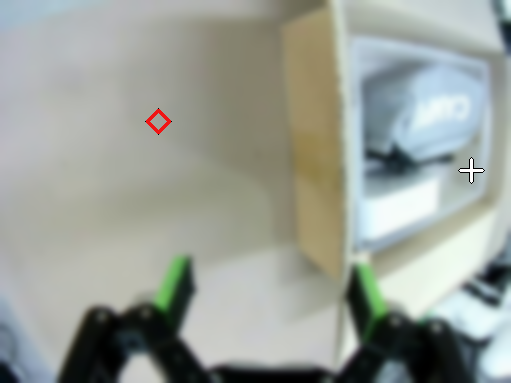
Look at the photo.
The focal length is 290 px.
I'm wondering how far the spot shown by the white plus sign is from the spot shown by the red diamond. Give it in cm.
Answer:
That's roughly 47.9 cm.
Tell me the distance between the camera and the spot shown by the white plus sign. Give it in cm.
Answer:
Around 39.6 cm.
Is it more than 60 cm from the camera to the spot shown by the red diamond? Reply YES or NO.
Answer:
NO.
